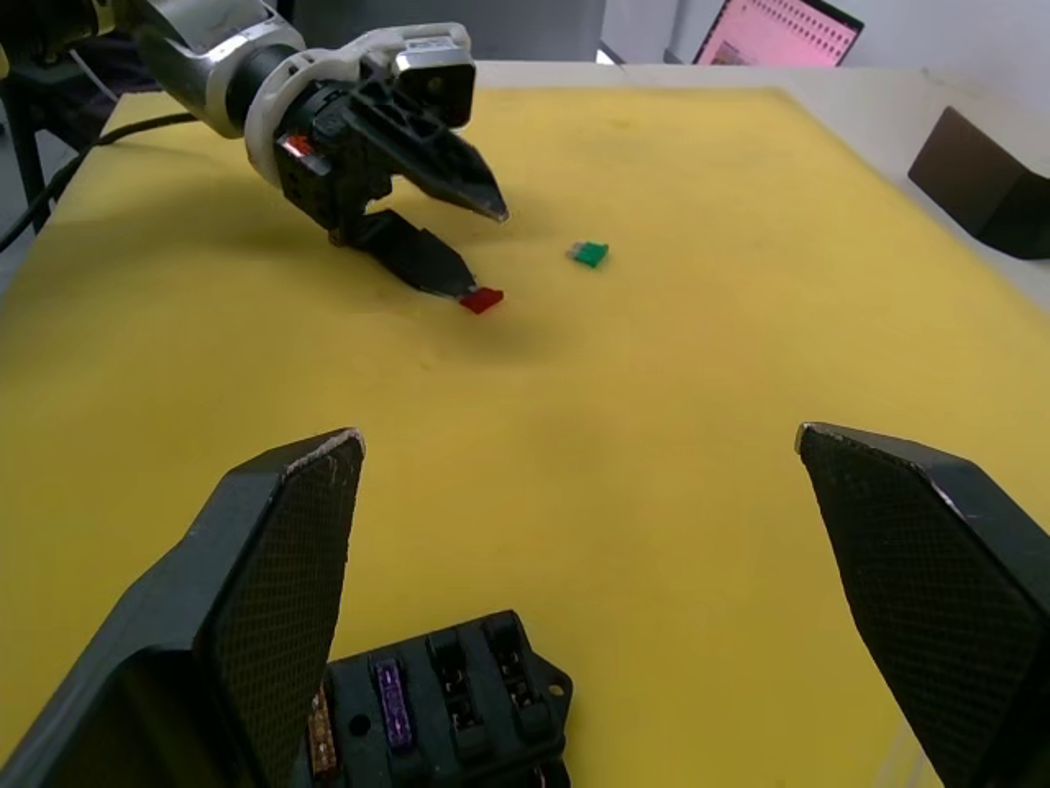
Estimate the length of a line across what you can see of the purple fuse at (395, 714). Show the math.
Physical span ≈ 2.3 cm
Edge pixels: (385, 661), (403, 751)
Span in the image = √((403 - 385)² + (751 - 661)²) = 92 px
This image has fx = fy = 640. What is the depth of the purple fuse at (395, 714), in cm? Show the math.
Depth = focal length · physical span / span in the image = 640 · 2.3 / 92 = 16.0 cm
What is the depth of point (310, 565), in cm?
7.9
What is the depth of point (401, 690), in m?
0.167
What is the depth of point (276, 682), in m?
0.068
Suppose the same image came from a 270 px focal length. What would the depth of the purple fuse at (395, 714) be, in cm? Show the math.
Depth = focal length · physical span / span in the image = 270 · 2.3 / 92 = 6.8 cm
